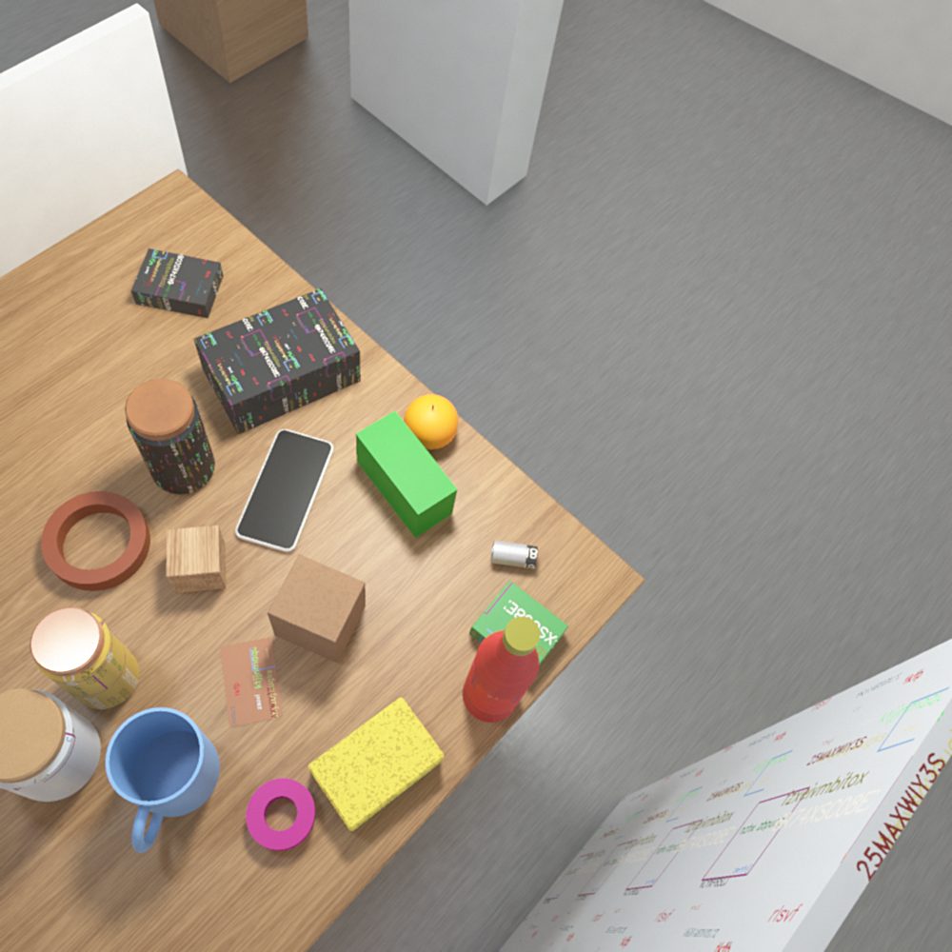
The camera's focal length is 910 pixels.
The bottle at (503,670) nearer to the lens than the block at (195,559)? yes
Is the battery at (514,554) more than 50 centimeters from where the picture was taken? yes
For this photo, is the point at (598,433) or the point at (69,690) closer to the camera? Of the point at (598,433) and the point at (69,690), nearest the camera position is the point at (69,690).
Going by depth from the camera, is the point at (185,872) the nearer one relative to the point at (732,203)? yes
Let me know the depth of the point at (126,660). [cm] From the look of it, the point at (126,660) is 89.2 centimeters from the camera.
